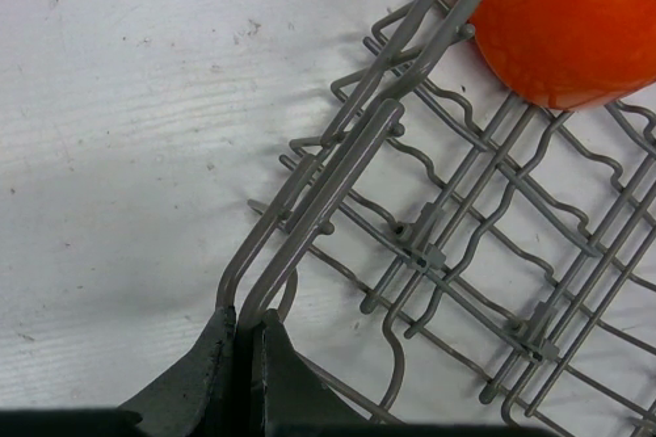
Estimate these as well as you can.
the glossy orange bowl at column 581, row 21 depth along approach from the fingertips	10.1 cm
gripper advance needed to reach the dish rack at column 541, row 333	5.8 cm
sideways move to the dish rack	14.1 cm to the right
